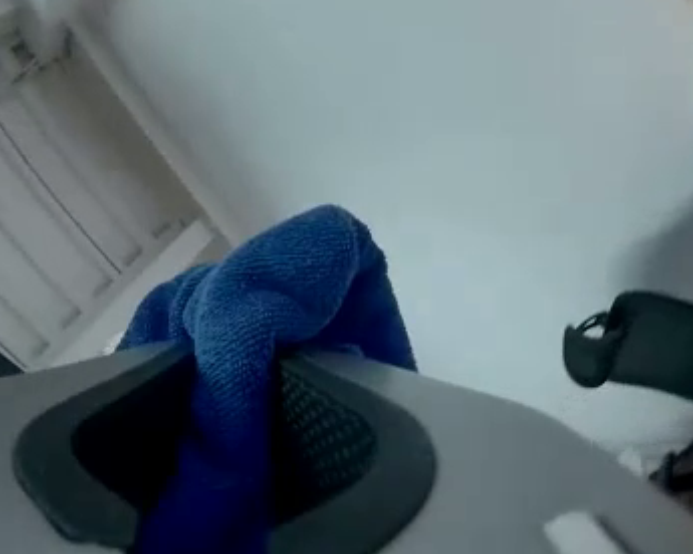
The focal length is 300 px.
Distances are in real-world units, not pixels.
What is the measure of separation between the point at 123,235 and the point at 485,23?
1.75 m

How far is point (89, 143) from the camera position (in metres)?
1.08

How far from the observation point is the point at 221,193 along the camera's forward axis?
1.37 m

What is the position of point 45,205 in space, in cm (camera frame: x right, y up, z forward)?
(-143.3, 26.7, 96.2)

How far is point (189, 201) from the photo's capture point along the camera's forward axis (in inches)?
52.95

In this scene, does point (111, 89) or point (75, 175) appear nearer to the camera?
point (111, 89)

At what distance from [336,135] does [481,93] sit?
433 mm

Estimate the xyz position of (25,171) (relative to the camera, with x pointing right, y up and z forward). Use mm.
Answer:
(-1505, 424, 845)

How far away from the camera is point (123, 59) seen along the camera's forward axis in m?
0.84

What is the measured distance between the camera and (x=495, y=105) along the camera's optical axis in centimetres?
66.4

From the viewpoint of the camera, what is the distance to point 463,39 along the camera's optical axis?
1.837 ft

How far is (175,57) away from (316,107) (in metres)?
0.60

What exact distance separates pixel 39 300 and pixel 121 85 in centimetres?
116.7

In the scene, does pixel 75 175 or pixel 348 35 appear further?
pixel 75 175

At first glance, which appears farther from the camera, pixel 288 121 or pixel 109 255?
pixel 109 255

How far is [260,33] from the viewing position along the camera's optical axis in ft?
2.17

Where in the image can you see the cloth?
(270, 294)

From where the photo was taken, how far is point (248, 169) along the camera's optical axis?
1.16m
